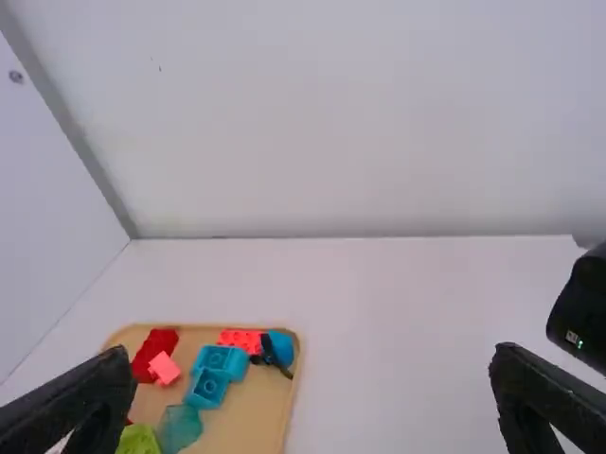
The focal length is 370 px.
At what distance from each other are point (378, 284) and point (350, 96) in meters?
0.25

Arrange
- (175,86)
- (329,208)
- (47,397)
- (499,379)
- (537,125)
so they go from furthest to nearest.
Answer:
1. (329,208)
2. (175,86)
3. (537,125)
4. (499,379)
5. (47,397)

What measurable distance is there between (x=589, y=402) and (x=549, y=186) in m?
0.51

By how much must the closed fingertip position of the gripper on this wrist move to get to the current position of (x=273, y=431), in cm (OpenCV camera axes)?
(-3.7, 16.0, 26.0)

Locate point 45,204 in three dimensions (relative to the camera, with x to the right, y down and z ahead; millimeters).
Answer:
(-384, -38, 529)

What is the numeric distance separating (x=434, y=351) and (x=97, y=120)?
58.8cm

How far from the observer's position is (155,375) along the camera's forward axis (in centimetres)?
40.4

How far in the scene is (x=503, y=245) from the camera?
1.645 ft

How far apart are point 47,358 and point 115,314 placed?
9.6 cm

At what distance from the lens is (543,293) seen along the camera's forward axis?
426 millimetres

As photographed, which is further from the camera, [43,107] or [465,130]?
[43,107]

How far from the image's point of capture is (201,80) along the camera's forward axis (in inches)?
19.78

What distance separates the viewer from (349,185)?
0.55 meters

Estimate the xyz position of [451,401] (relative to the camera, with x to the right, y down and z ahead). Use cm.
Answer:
(13.3, 16.3, 34.9)

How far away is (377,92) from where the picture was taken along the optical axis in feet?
1.52

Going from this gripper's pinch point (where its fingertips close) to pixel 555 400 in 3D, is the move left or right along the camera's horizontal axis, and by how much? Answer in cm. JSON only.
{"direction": "right", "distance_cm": 4.7}

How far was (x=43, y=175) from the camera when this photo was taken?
1.730ft

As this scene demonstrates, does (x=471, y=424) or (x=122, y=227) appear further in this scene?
(x=122, y=227)

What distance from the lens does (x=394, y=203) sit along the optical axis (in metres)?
0.55

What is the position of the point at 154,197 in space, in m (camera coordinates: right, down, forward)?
(-0.276, -0.059, 0.650)

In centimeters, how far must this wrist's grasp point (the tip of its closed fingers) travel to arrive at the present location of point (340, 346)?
34.3

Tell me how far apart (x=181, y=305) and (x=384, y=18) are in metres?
0.45

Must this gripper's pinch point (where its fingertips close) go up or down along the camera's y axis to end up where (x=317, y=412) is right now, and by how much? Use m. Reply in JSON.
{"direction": "down", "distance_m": 0.147}

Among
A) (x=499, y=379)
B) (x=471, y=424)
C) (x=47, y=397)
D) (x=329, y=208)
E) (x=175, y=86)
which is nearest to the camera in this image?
(x=47, y=397)

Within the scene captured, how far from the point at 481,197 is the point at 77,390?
532 millimetres

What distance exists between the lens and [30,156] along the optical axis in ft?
1.68

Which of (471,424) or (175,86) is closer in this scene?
(471,424)
